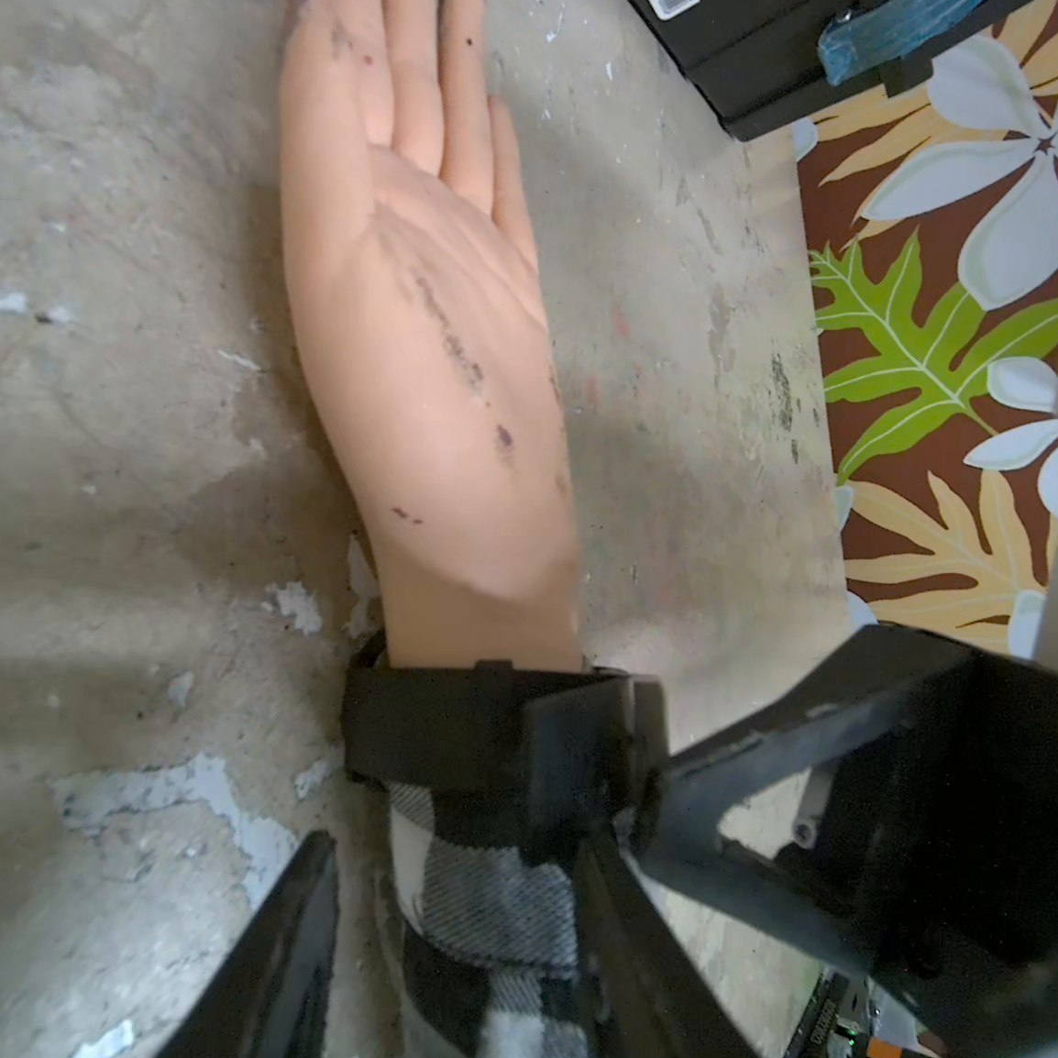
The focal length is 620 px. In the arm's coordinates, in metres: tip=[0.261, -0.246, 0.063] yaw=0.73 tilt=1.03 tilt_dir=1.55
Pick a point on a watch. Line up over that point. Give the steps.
Watch: pixel (438, 732)
Going straight down, the gripper lands at: (274, 814)
Offset right in the picture ≈ 0.011 m
Offset up in the picture ≈ 0.017 m
Picture right, in the arm's axes = (cos(yaw), sin(yaw)) = (cos(0.73), sin(0.73)) = (0.745, 0.667)
Picture up, in the arm's axes = (-sin(yaw), cos(yaw)) = (-0.667, 0.745)
Move = offset right × picture right + offset up × picture up = 0.011 × (0.745, 0.667) + 0.017 × (-0.667, 0.745) = (-0.003, 0.020) m
New position = tip + move = (0.261, -0.246) + (-0.003, 0.020) = (0.258, -0.226) m
Distance to move = √((-0.003)² + 0.020²) = 0.02022 m
Lined up before moving (within 0.02 m)? 0.02022 ≥ 0.02, so no
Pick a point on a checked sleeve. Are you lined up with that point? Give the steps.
Checked sleeve: pixel (492, 912)
Going straight down, the gripper lands at: (274, 814)
Offset right in the picture ≈ 0.018 m
Offset up in the picture ≈ -0.012 m
Picture right, in the arm's axes = (cos(yaw), sin(yaw)) = (cos(0.73), sin(0.73)) = (0.745, 0.667)
Picture up, in the arm's axes = (-sin(yaw), cos(yaw)) = (-0.667, 0.745)
Move = offset right × picture right + offset up × picture up = 0.018 × (0.745, 0.667) + (-0.012) × (-0.667, 0.745) = (0.021, 0.003) m
New position = tip + move = (0.261, -0.246) + (0.021, 0.003) = (0.282, -0.243) m
Distance to move = √(0.021² + 0.003²) = 0.021 m
Lined up (within 0.02 m)? 0.021 ≥ 0.02, so no
